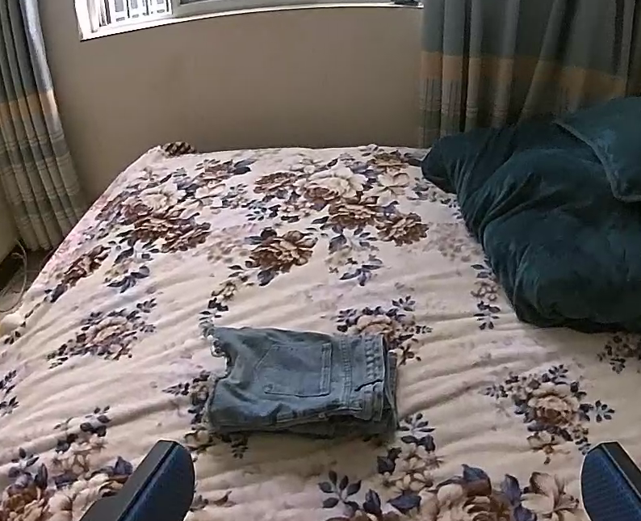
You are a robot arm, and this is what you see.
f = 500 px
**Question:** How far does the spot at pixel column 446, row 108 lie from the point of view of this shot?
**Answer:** 1.722 m

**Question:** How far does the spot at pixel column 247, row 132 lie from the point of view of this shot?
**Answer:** 1.984 m

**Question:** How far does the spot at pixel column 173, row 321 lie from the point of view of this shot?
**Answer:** 1.045 m

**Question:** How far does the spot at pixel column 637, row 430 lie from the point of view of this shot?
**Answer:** 0.731 m

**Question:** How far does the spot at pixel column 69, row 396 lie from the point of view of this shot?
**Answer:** 0.882 m

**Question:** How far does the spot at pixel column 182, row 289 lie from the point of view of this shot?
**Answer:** 1.135 m

